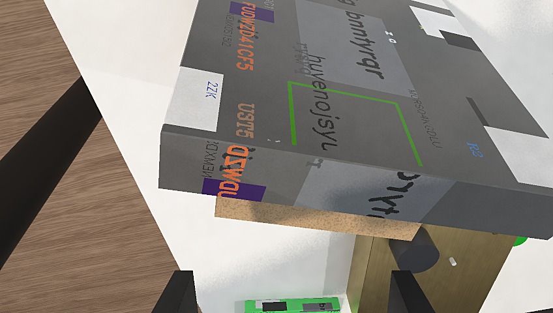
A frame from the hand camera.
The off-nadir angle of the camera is 34 deg.
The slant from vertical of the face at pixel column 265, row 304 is 0 deg.
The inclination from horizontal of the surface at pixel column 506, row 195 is 13 deg.
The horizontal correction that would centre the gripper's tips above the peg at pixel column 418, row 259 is 20 centimetres.
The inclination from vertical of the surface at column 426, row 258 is 90 deg.
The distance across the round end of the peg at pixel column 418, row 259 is 4 centimetres.
